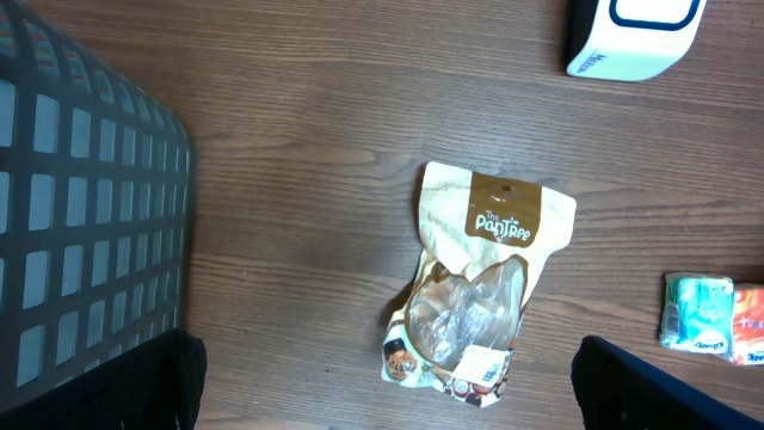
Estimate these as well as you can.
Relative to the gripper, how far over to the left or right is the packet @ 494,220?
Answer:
4.0 inches to the right.
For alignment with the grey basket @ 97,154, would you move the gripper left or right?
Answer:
Left.
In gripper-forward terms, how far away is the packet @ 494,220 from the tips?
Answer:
Approximately 9.6 inches.
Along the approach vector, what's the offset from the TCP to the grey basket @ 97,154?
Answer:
Approximately 5.6 inches.
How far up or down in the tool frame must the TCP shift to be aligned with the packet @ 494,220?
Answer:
3.4 inches down.
